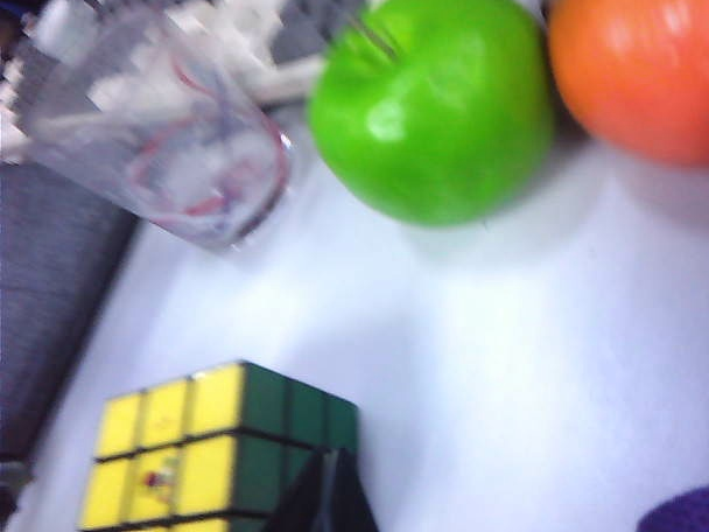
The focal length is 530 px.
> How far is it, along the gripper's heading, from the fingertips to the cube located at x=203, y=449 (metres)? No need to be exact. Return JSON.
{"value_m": 0.03}
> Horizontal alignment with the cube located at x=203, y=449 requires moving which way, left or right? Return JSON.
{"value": "left"}
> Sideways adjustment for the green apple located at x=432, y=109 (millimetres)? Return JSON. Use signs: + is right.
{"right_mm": 22}
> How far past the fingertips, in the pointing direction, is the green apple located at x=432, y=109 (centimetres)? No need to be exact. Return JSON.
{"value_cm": 8}
